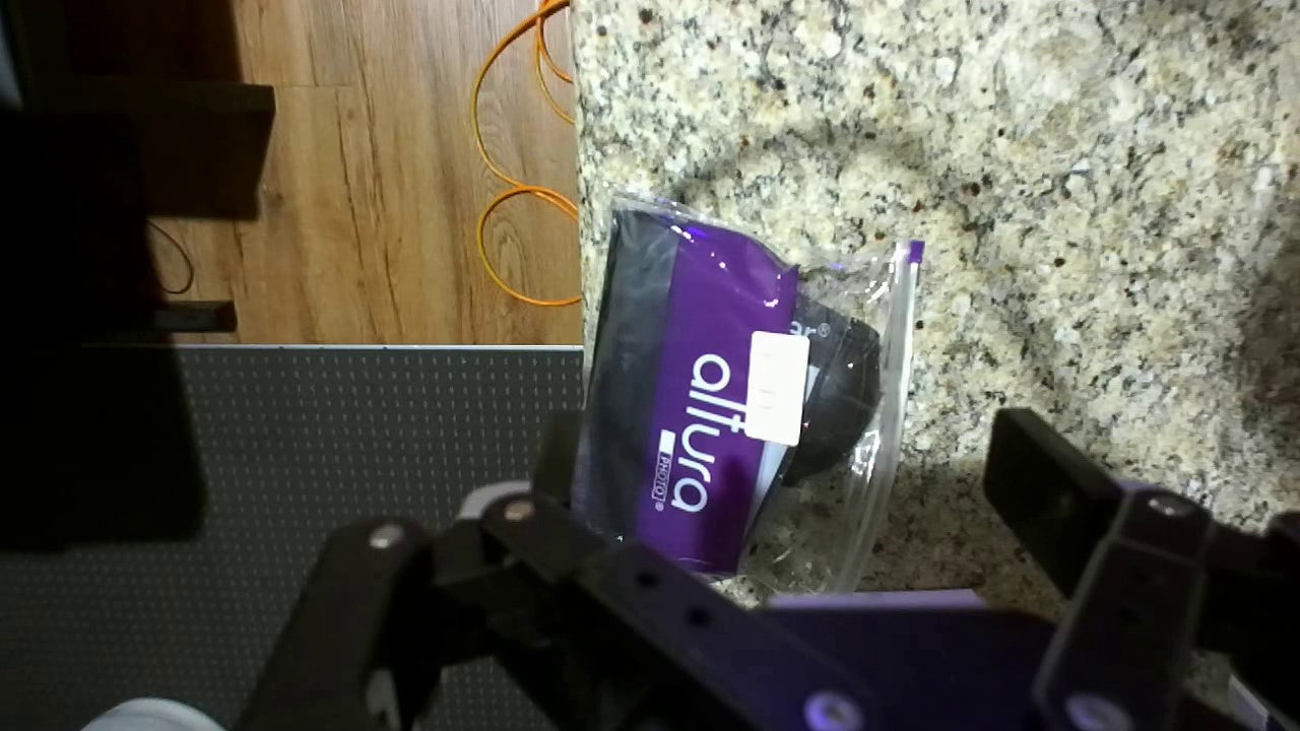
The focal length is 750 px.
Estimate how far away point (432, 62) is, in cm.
114.5
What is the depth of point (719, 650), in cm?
7.9
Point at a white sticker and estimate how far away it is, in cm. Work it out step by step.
Location: (778, 348)
Edges: (770, 440), (781, 333)
Span in pixels = sqrt((781 - 770)**2 + (440 - 333)**2) = 108 px
Actual span ~ 5.0 cm
Distance from the camera = focal length * actual span / span in pixels = 750 * 5.0 / 108 = 34.7 cm
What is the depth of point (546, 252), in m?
1.233
